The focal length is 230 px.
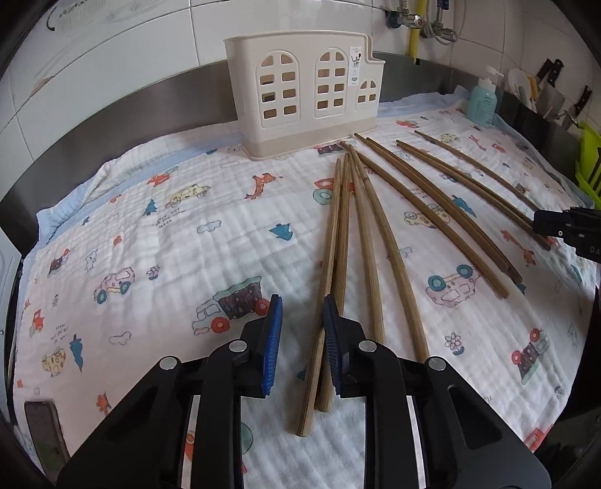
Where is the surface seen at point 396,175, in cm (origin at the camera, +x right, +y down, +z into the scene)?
(9.6, -7.0, 21.8)

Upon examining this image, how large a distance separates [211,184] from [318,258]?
140 mm

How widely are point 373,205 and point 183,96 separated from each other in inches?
11.47

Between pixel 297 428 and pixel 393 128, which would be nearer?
pixel 297 428

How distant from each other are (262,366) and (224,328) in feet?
0.213

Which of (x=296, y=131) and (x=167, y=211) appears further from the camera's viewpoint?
(x=296, y=131)

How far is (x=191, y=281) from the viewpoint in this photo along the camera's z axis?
14.8 cm

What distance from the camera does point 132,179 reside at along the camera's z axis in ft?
0.790

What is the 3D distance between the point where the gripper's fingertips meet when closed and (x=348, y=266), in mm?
43

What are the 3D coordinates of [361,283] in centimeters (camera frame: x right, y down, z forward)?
(3.7, 2.6, 14.5)

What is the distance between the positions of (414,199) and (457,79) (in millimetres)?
578

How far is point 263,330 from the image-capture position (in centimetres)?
9.0

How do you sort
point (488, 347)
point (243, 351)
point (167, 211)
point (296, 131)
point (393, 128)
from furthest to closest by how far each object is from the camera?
1. point (393, 128)
2. point (296, 131)
3. point (167, 211)
4. point (488, 347)
5. point (243, 351)

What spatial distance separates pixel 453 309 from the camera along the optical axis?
0.127 m

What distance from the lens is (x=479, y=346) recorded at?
0.107m

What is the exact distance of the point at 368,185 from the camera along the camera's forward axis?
0.199 m

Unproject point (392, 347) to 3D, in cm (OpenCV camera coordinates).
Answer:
(5.1, 6.0, 11.7)

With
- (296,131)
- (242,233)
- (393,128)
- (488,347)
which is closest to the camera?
(488,347)

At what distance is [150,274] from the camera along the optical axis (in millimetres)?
152

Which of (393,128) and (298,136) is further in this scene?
(393,128)

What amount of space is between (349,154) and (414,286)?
0.162 metres

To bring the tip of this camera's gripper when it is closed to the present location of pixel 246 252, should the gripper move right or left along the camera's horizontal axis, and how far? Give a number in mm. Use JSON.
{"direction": "left", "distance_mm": 40}

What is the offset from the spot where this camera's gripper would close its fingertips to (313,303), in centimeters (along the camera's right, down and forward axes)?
(0.6, 0.2, 0.6)

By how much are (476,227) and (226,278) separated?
0.208m

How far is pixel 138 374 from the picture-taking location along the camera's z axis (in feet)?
0.336

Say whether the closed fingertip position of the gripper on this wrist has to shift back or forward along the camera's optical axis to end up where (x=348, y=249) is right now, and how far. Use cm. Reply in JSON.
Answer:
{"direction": "forward", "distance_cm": 3.2}

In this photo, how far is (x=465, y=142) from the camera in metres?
0.287
